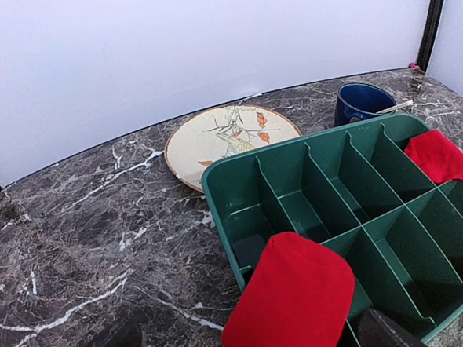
Compared with the jaws, the red fabric at <285, 325> is off to the right.
The red fabric at <285, 325> lies ahead of the gripper tips, along the gripper axis, by 5.2 cm.
To center on the mug, the arm must translate right.
Aligning the fingers with the mug, as seen in the wrist camera, takes a vertical move of 5.8 cm up.
Measured from the camera, the mug is 38.2 cm away.
